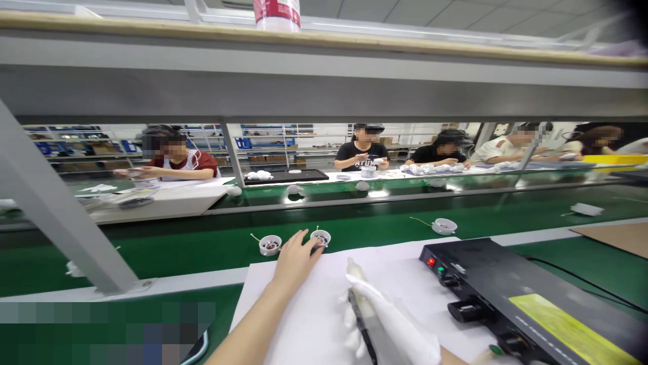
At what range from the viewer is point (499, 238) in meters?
0.35

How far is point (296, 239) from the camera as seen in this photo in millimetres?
375

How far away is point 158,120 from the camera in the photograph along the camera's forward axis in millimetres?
719

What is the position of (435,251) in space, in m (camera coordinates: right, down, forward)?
(0.219, 0.177, 0.309)

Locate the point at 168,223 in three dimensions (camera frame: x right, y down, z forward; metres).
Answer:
(-0.597, 0.211, 0.612)

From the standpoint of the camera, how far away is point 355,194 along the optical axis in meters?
0.92

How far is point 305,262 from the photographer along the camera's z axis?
0.31m

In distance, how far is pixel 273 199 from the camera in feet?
3.33

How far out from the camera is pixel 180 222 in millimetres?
622

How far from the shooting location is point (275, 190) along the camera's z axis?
3.385 ft

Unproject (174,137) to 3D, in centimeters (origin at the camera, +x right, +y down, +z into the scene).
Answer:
(-99.0, -40.0, 106.0)

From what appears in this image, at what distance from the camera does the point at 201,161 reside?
1.15 m
